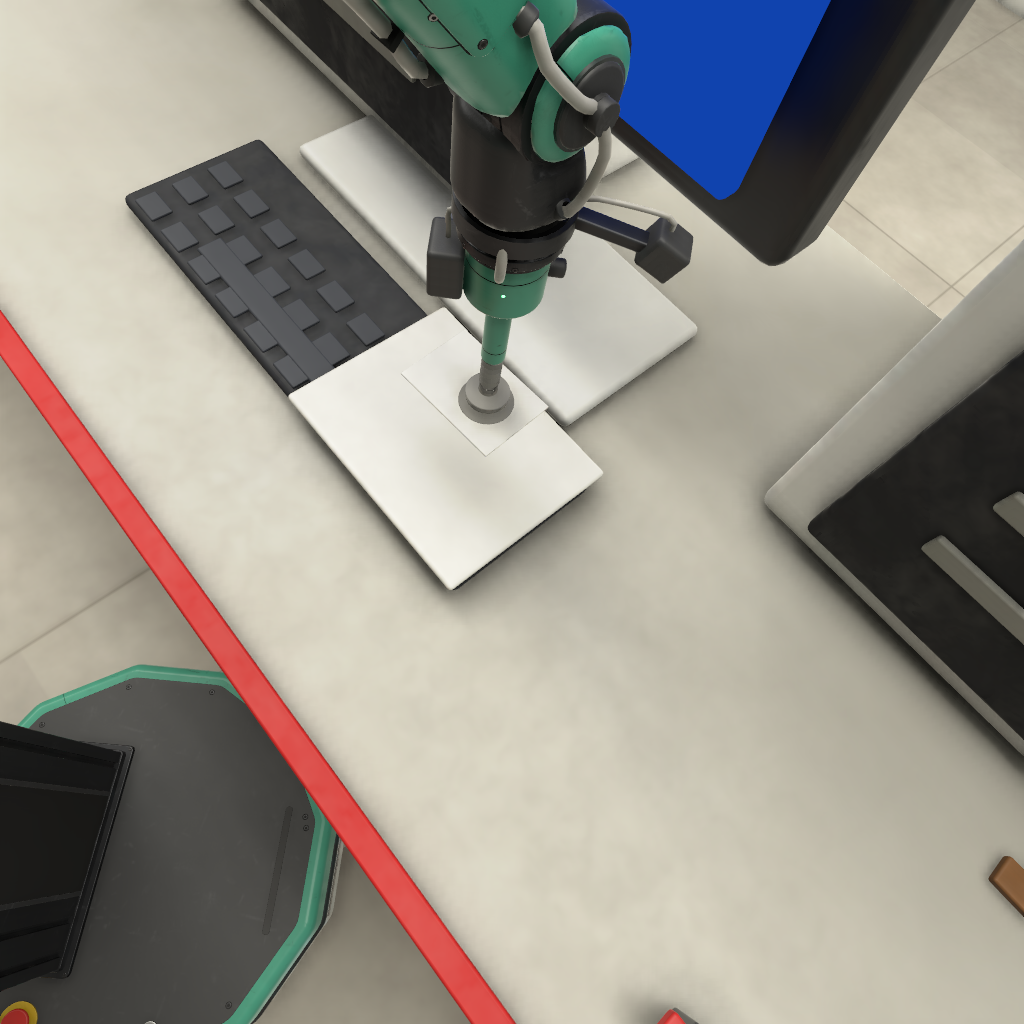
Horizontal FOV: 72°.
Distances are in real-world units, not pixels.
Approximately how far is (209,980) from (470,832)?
2.088 ft

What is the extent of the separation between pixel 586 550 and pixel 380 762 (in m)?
0.28

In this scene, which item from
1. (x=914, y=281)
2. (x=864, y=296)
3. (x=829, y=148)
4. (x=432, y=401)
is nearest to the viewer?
(x=829, y=148)

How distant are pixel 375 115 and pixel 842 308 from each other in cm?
64.1

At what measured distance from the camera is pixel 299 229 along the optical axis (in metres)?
0.80

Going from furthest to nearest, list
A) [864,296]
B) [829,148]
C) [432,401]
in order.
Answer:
1. [864,296]
2. [432,401]
3. [829,148]

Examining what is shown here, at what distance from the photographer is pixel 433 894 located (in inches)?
22.27

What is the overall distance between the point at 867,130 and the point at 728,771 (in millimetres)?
507

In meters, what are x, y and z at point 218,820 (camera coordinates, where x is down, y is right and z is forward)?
(0.452, -0.430, 1.029)

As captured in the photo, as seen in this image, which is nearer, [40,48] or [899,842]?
[899,842]

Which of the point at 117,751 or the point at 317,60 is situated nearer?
the point at 317,60

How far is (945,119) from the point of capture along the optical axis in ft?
7.67

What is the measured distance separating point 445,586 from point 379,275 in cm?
36.7

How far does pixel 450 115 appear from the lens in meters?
0.74

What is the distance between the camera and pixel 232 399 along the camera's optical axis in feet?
2.39

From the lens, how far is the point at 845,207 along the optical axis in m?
2.10

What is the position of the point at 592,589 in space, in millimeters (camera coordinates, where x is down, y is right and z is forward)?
(76, 79, 689)

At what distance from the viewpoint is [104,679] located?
1095 millimetres

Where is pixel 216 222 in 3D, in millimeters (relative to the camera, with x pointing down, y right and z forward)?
(-325, -332, 789)

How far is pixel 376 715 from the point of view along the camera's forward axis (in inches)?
24.30

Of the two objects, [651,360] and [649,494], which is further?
[651,360]

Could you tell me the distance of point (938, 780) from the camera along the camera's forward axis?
2.133 ft

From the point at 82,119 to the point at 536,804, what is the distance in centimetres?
95.6
